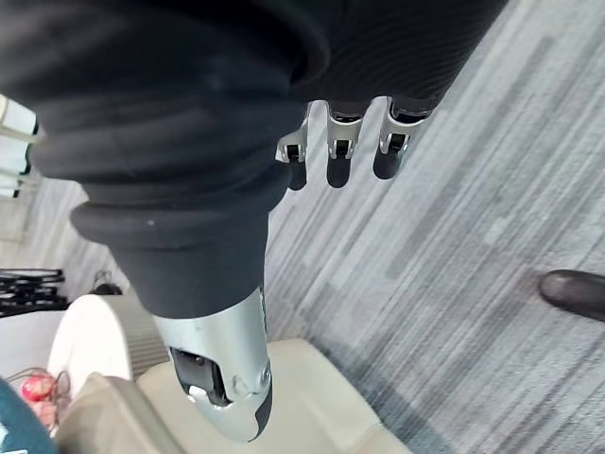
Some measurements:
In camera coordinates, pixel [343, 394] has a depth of 56.6 cm.
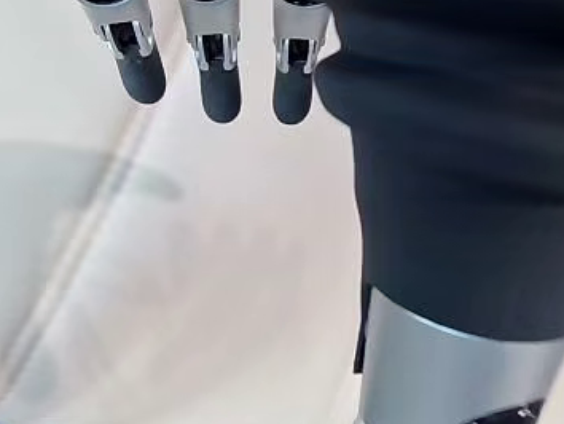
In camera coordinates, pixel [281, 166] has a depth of 27.3 cm.
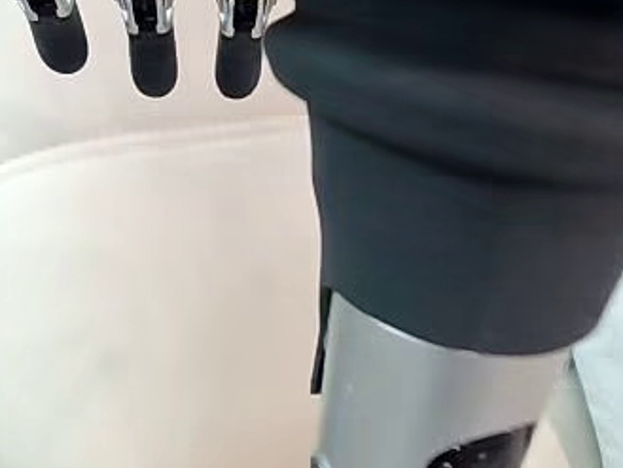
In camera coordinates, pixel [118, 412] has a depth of 25.6 cm.
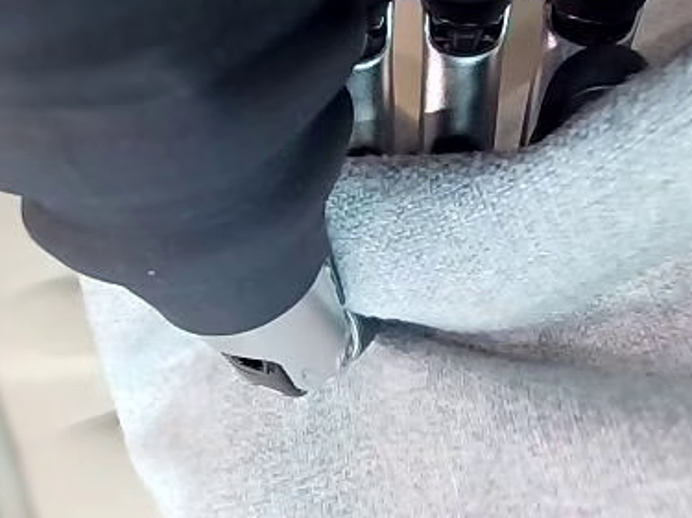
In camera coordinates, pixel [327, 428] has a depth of 11.6 cm.
